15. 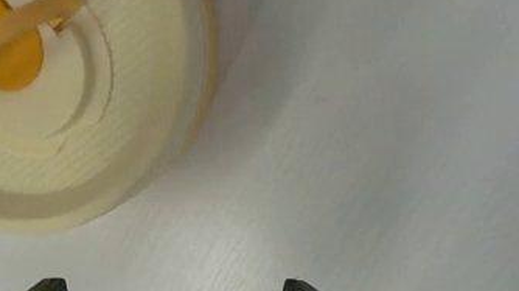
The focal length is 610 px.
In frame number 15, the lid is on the left.
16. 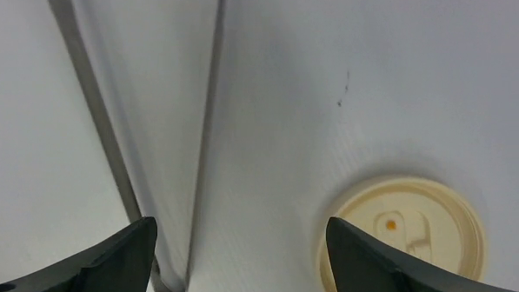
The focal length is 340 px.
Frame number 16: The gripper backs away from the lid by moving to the left.
